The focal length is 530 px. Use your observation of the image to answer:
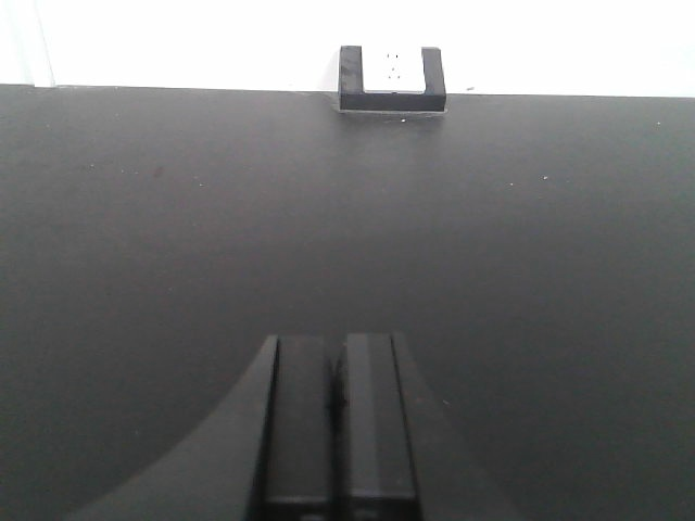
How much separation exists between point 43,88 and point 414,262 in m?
0.62

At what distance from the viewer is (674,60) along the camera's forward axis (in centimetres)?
78.7

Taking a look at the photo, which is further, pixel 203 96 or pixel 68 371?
pixel 203 96

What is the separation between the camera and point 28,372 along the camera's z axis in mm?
313

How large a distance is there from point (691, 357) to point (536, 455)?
0.459 ft

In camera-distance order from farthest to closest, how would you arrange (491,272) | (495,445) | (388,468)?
(491,272) → (495,445) → (388,468)

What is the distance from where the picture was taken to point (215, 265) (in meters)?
0.41

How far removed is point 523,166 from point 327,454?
552 millimetres

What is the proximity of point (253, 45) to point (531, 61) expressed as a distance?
0.40 m

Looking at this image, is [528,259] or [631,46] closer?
[528,259]

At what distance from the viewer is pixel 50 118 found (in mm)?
662

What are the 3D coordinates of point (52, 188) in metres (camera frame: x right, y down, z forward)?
(-0.264, -0.045, 0.510)

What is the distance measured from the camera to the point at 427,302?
37.7 cm

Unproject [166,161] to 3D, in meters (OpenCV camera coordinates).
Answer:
(-0.176, -0.079, 0.569)

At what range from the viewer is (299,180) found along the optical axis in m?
0.54

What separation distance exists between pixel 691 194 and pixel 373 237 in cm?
33.3

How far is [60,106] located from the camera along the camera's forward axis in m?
0.70

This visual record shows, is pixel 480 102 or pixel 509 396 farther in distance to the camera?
pixel 480 102

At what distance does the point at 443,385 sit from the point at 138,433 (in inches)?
6.64

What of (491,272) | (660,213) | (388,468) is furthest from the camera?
(660,213)

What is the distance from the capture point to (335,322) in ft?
1.17

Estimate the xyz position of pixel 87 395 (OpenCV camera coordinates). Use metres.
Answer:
(-0.136, 0.089, 0.300)

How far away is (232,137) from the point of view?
63.4 cm
